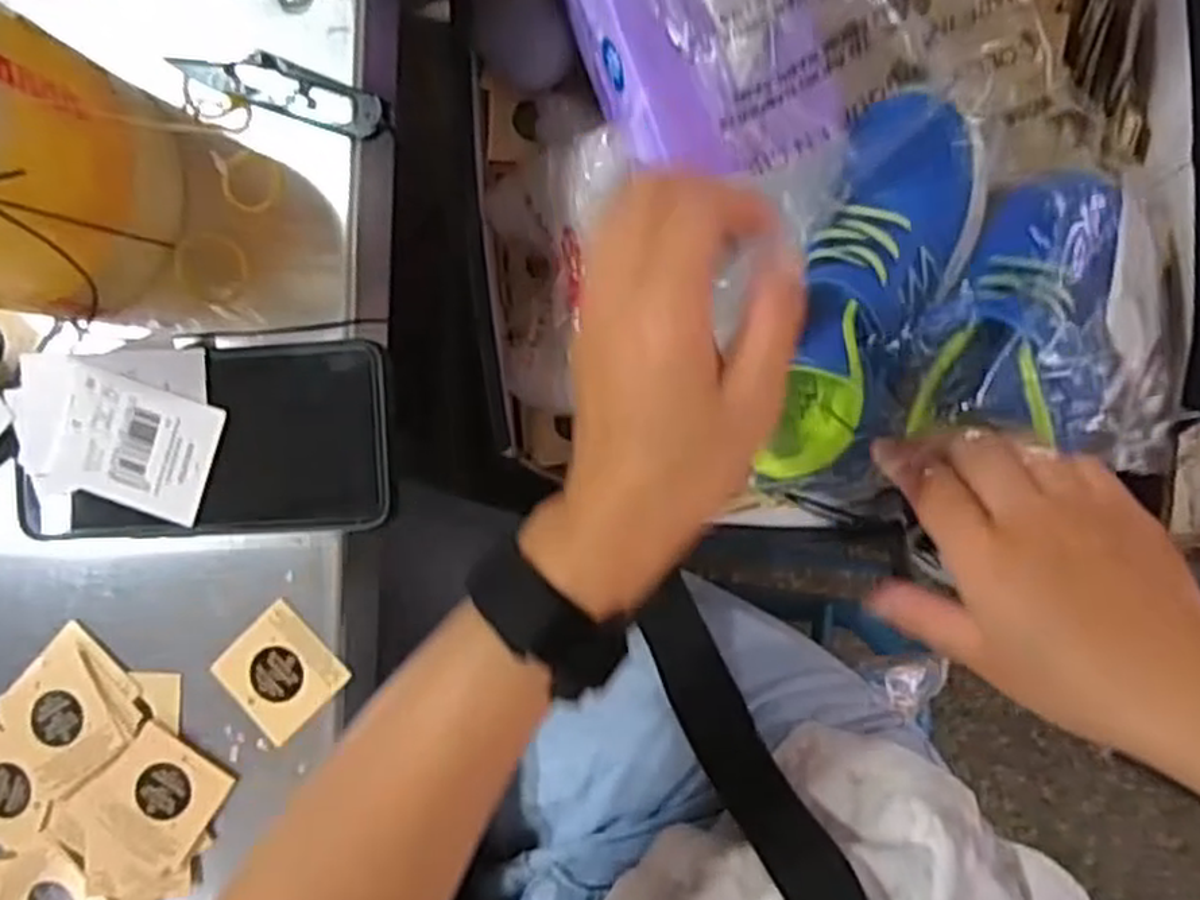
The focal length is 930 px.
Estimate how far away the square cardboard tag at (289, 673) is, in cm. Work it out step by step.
Opposite edges: (242, 632), (317, 713)
Actual size ≈ 4.5 cm
Apparent size = sqrt((317 - 242)^2 + (713 - 632)^2) = 110 px
Depth = focal length * actual size / apparent size = 930 * 4.5 / 110 = 38.0 cm
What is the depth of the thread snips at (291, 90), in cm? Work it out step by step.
Opposite edges: (167, 57), (389, 126)
Actual size ≈ 9.4 cm
Apparent size = sqrt((389 - 167)^2 + (126 - 57)^2) = 232 px
Depth = focal length * actual size / apparent size = 930 * 9.4 / 232 = 37.7 cm
